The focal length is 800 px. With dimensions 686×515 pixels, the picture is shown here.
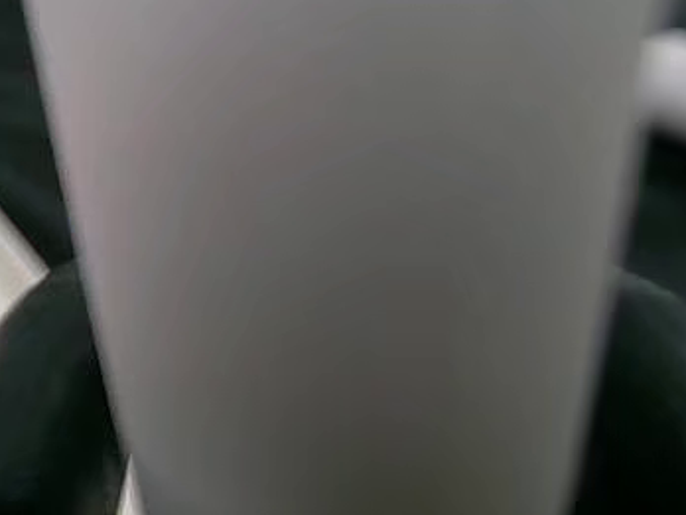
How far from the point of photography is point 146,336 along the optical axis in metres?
0.056

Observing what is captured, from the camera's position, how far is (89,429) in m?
0.060

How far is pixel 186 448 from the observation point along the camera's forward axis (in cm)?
5.9

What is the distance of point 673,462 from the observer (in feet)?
0.202

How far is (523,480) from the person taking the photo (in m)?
0.060

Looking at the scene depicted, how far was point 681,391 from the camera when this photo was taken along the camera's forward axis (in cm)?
6.4

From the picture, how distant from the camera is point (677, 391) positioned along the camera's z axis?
2.51 inches

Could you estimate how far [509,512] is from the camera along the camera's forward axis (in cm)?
6.0
